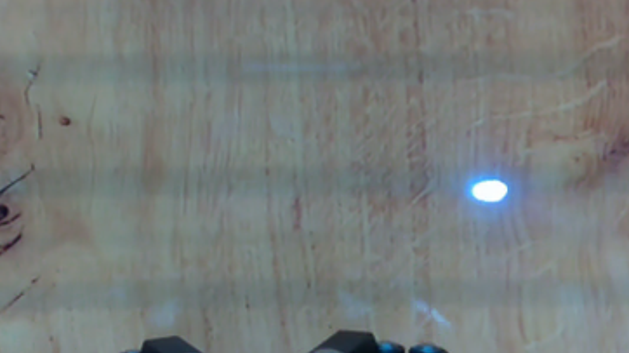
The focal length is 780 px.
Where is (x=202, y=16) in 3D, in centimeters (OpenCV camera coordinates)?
(-3.9, -5.5, 26.8)

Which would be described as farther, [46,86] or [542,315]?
[542,315]

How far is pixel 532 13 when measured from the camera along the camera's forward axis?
0.908 feet

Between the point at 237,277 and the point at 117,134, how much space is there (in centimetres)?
6.6

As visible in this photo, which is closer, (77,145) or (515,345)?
(77,145)

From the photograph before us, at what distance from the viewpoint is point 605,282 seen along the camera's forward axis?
290 millimetres

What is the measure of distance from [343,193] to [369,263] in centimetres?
2.7

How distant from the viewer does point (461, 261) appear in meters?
0.285

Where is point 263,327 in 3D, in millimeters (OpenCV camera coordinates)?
(-18, 54, 282)

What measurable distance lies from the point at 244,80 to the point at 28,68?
0.075m

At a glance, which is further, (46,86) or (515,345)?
(515,345)

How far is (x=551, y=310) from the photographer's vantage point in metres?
0.290

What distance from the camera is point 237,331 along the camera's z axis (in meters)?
0.281

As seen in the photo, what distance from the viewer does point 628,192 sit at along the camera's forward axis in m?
0.287

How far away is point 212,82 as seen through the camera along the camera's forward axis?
10.65 inches

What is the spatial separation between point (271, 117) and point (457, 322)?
3.90 inches

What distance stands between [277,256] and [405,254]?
46 mm

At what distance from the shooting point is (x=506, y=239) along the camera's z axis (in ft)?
0.936

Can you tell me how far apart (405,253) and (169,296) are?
85mm

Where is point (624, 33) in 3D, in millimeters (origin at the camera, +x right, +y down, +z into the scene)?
(108, -50, 280)

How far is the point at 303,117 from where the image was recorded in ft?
0.901
